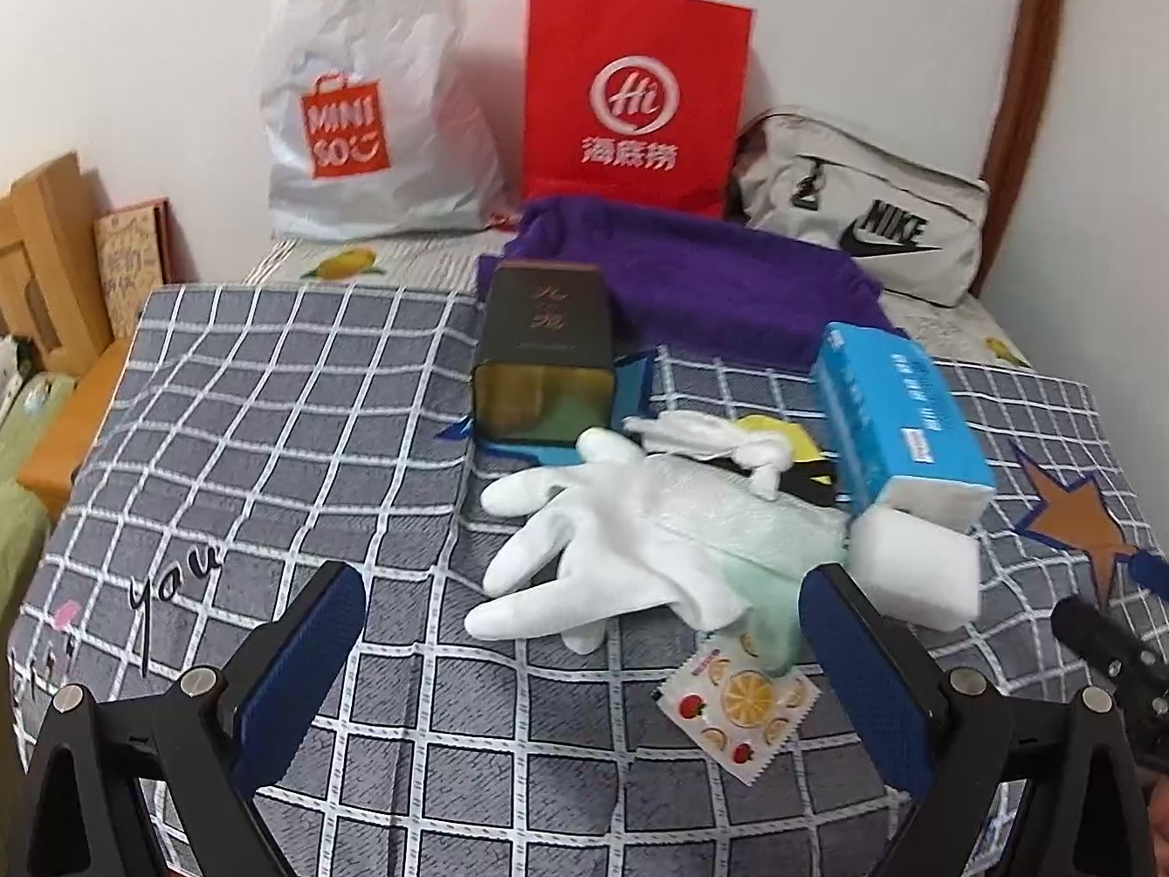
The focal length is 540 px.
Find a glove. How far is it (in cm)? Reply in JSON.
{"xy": [680, 433], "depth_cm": 29.1}
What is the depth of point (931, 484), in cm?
25.5
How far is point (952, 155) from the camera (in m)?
0.616
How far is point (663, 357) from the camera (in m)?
0.396
